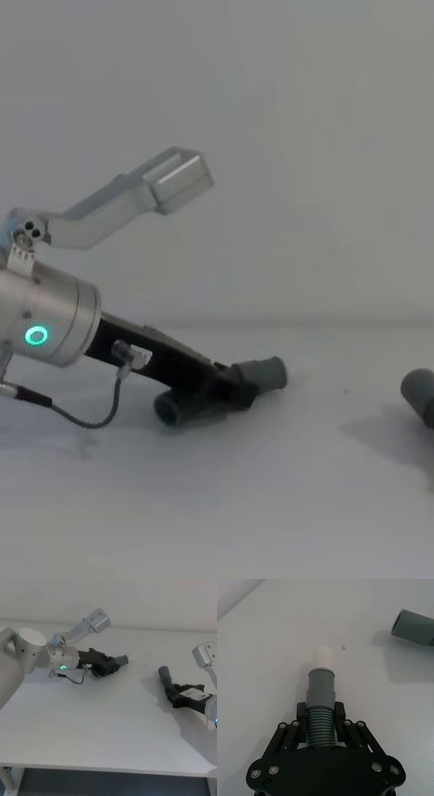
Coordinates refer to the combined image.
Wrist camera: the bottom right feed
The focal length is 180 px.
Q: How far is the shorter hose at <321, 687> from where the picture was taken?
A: About 164 mm.
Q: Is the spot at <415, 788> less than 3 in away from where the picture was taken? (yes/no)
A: No.
